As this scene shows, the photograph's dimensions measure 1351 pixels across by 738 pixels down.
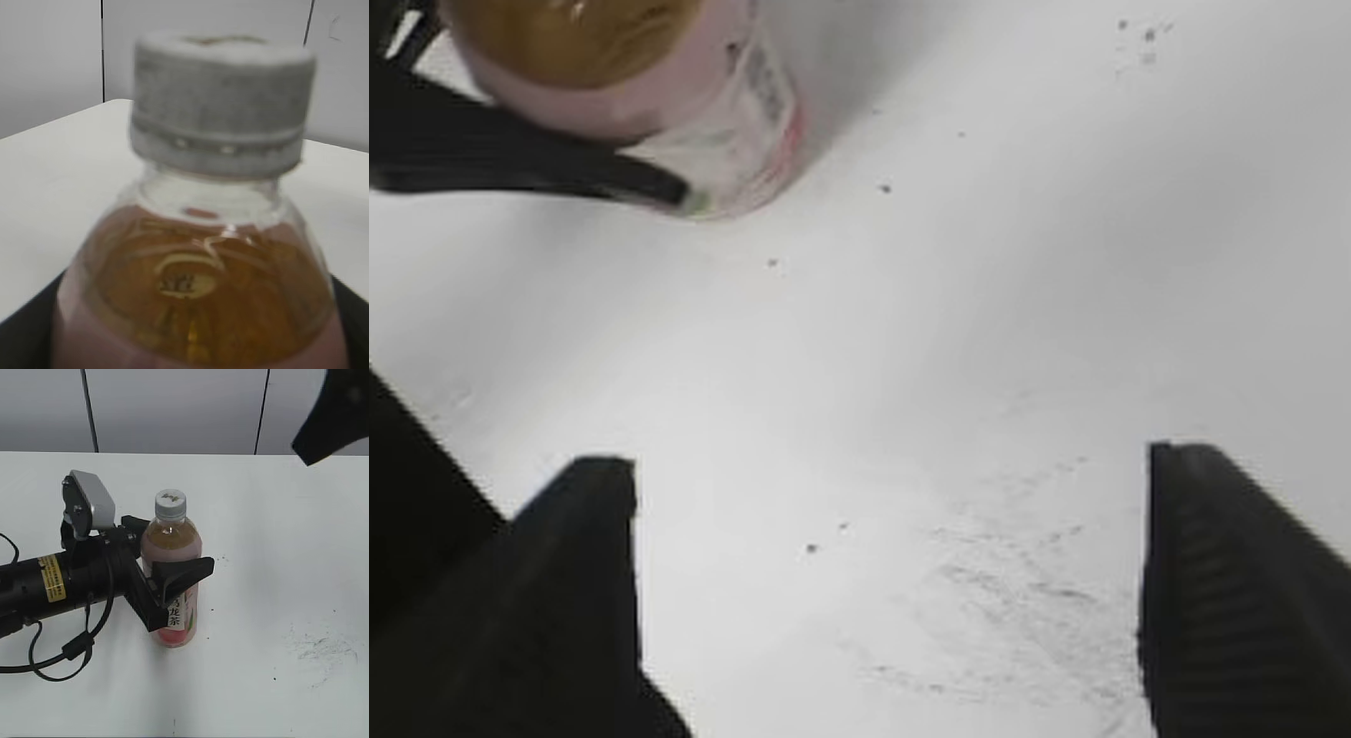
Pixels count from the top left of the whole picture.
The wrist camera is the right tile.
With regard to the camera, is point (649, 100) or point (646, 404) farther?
point (646, 404)

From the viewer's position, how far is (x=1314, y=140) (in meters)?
0.398

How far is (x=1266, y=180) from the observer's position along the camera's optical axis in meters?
0.399

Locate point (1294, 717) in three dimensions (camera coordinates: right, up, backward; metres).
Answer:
(0.028, -0.023, -0.082)

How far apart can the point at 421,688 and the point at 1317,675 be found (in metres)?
0.057

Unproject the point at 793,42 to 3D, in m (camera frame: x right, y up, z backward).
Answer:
(-0.022, 0.109, -0.409)

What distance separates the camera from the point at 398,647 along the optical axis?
0.087 m

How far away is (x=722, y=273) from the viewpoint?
0.411 meters

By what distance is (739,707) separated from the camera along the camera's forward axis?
1.350ft

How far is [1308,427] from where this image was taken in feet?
1.310

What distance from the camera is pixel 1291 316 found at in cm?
39.9

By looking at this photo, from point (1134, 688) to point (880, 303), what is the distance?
14.8cm

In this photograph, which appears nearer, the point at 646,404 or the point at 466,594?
the point at 466,594

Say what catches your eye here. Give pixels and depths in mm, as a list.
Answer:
- bottle [630,16]: 227 mm

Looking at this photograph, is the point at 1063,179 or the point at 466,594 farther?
the point at 1063,179

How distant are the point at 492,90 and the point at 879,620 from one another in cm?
22.7

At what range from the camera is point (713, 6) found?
242mm
